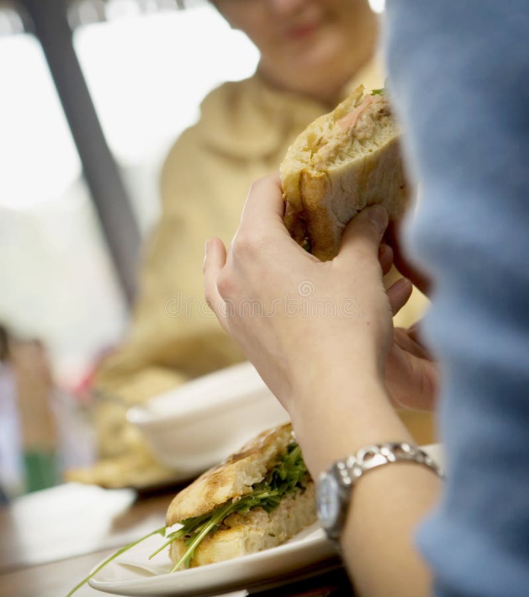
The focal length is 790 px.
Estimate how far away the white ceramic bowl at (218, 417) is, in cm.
114.2
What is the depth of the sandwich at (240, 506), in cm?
68.9
